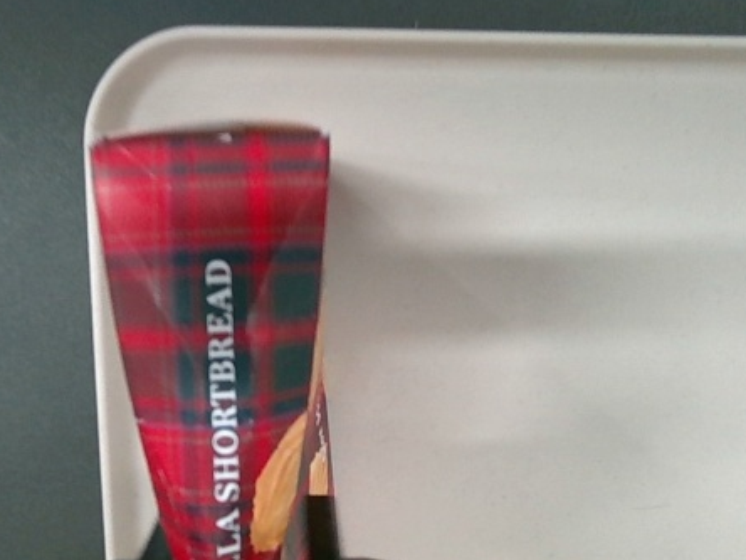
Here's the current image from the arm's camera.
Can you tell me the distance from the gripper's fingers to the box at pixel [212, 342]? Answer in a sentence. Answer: I estimate 3.1 inches.
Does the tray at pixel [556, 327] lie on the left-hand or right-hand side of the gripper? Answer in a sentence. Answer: I'd say right.
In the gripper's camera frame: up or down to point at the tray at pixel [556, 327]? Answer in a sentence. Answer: Nudge it up.
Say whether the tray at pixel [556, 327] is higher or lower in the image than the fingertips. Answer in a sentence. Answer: The tray at pixel [556, 327] is higher in the image.
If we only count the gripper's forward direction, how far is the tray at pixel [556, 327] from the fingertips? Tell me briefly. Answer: Close to 2.6 inches.
